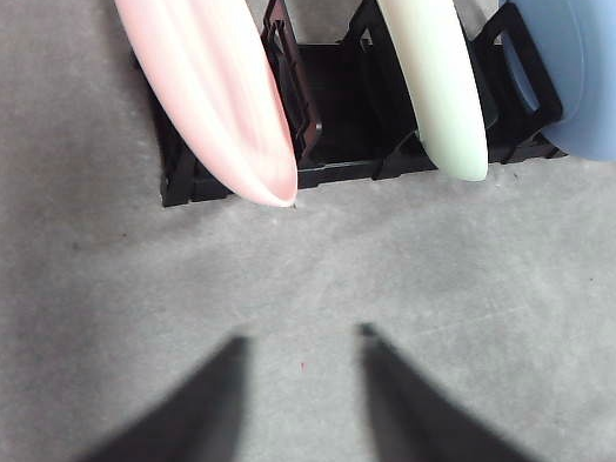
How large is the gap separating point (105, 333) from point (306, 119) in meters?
0.175

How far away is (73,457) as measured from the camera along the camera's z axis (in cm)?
28.5

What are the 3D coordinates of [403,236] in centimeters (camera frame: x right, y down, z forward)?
(7.3, 0.4, 40.7)

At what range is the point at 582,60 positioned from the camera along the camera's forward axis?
358 mm

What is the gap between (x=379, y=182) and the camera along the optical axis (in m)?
0.417

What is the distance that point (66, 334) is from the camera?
303mm

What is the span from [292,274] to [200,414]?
0.280m

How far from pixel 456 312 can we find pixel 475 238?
68 millimetres

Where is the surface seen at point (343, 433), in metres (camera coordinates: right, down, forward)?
(0.022, 0.127, 0.341)

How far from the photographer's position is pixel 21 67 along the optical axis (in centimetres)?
34.6

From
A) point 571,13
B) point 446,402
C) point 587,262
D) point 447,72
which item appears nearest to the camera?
point 446,402

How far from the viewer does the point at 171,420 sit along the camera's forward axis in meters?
0.084

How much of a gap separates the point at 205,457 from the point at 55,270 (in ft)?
0.865

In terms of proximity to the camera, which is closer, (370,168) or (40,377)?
(40,377)

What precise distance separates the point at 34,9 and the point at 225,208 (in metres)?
0.189

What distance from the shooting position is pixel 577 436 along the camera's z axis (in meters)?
0.401

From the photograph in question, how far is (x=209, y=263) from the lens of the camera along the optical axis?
0.346m

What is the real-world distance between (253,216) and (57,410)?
0.164 metres

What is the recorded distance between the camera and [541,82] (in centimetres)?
42.2

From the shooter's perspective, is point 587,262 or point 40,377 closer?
point 40,377

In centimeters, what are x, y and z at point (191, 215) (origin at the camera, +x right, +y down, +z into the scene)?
(-7.7, -1.0, 35.3)

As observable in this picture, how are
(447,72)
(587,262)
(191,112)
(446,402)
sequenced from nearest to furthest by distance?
1. (446,402)
2. (191,112)
3. (447,72)
4. (587,262)

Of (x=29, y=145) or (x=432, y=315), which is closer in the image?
(x=29, y=145)
